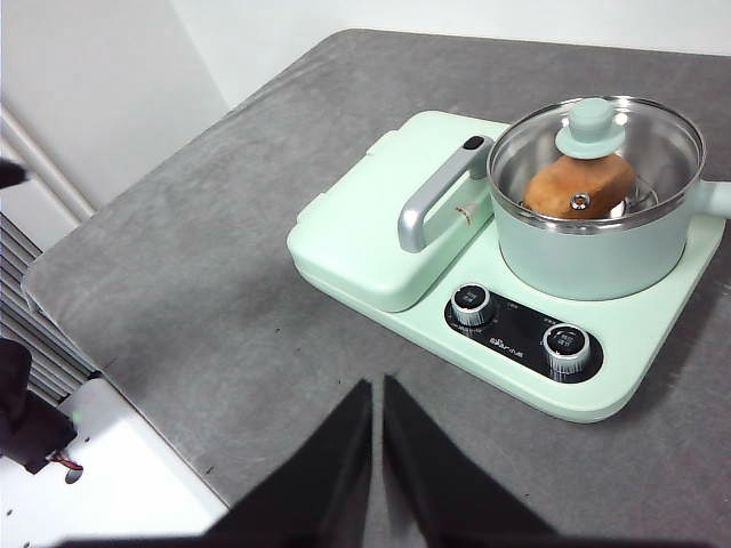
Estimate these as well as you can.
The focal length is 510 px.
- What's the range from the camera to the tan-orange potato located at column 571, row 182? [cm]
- 40.0 cm
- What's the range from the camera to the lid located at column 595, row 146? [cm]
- 38.4 cm
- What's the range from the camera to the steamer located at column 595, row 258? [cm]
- 38.4 cm
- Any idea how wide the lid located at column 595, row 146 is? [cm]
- 9.9 cm
